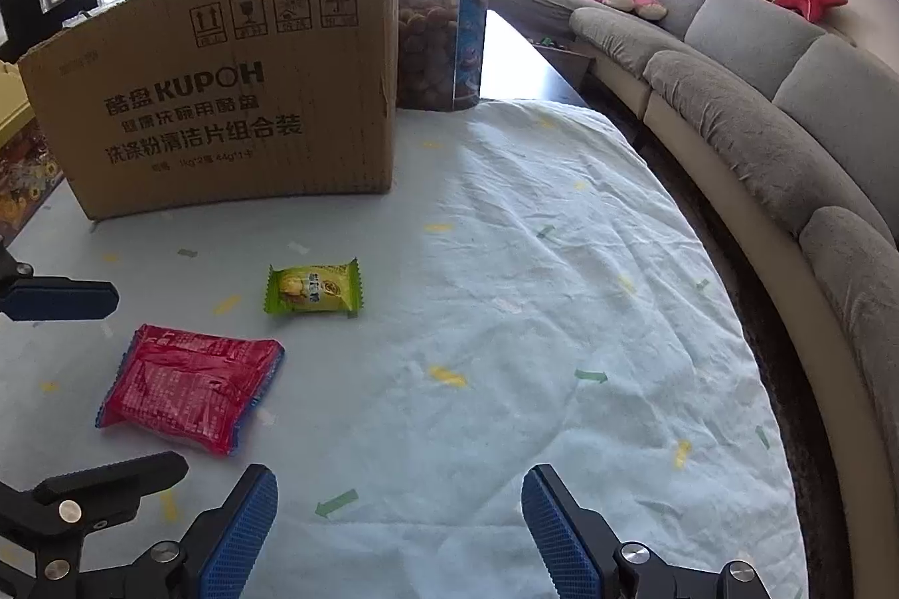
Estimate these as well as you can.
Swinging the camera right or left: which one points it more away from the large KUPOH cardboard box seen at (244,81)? right
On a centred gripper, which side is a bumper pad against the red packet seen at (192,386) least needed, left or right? right
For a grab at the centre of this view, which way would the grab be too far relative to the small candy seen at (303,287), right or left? right
